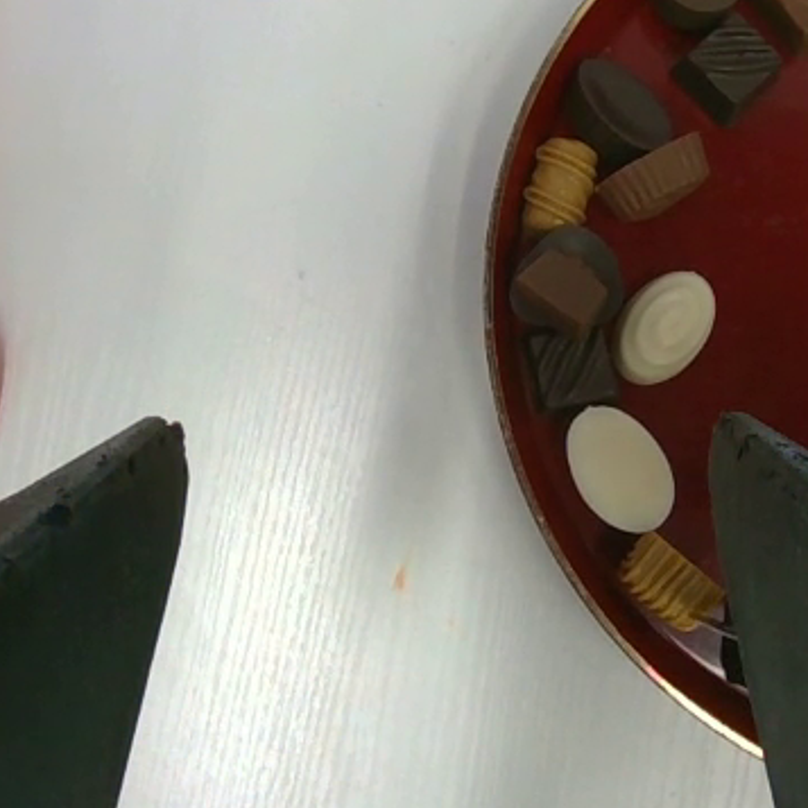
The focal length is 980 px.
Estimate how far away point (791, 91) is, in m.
0.321
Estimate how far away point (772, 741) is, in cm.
11.8
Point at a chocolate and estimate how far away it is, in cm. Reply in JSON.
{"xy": [732, 66], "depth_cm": 30.9}
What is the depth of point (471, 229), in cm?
32.0
